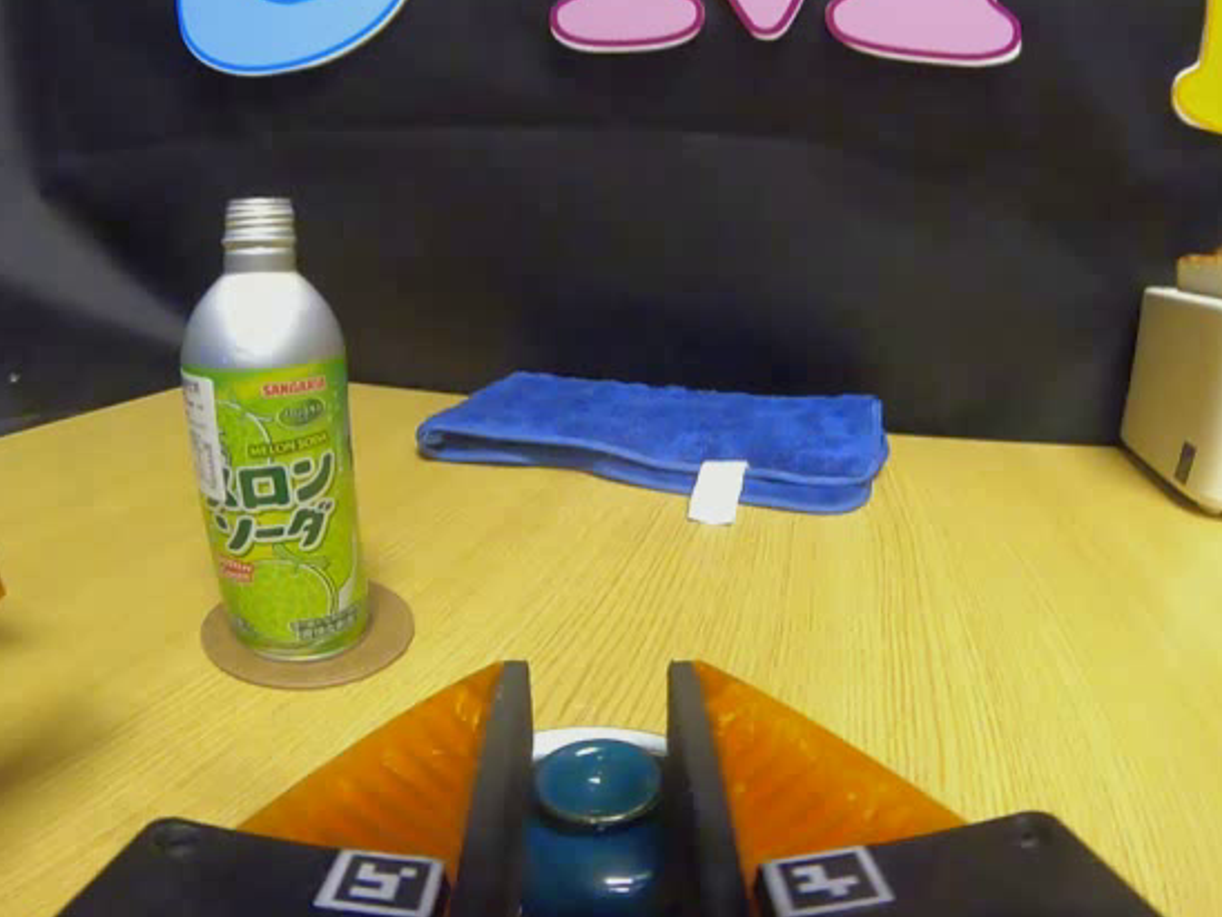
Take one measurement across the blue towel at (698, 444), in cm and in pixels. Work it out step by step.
Actual span: about 36.9 cm
Edge pixels: (422, 425), (885, 457)
Span in the image = sqrt((885 - 422)^2 + (457 - 425)^2) = 464 px
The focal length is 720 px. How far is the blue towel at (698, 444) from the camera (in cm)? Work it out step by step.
Distance from the camera = focal length * actual span / span in the image = 720 * 36.9 / 464 = 57.3 cm
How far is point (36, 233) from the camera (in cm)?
64.6
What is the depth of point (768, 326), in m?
0.620
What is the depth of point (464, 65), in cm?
56.9
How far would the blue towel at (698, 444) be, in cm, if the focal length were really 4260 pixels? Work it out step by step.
Distance from the camera = focal length * actual span / span in the image = 4260 * 36.9 / 464 = 338.8 cm
